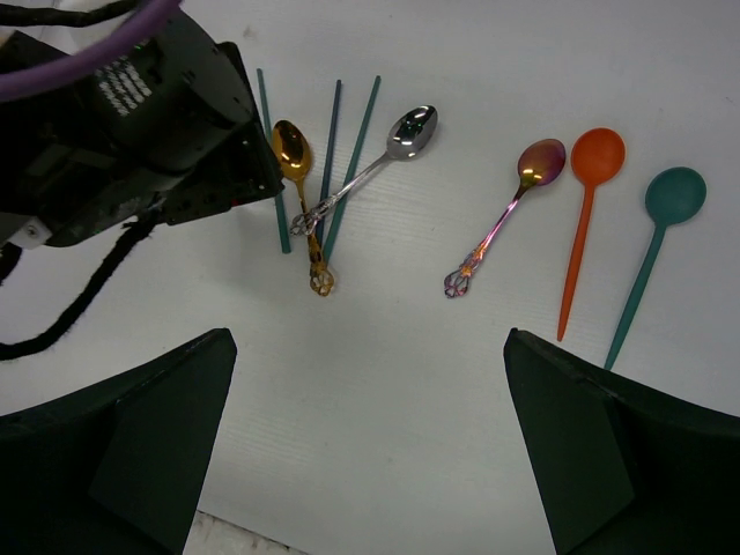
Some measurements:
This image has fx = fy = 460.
Operator: Once the picture is given a quarter turn to the right, is the silver spoon near (412, 132) positioned higher or lower than the orange spoon near (597, 158)? Format: JSON
Robot: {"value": "higher"}
Operator: Tapping the silver spoon near (412, 132) on its left side as the camera sees it: will that move the silver spoon near (412, 132) away from the iridescent purple spoon near (544, 161)? Format: JSON
Robot: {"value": "no"}
Operator: Suppose a check flags an error unless the teal spoon near (676, 193) sits right of the gripper from the camera's view. Would the check pass? Format: JSON
Robot: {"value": "yes"}
Operator: Would a leftward swipe starting at the iridescent purple spoon near (544, 161), as seen by the camera, head toward the teal spoon near (676, 193)? Format: JSON
Robot: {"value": "no"}
Operator: Stitching this image onto the right end of a panorama, would the orange spoon near (597, 158) sit nearer the stitch line than the far edge? Format: JSON
Robot: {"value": "no"}
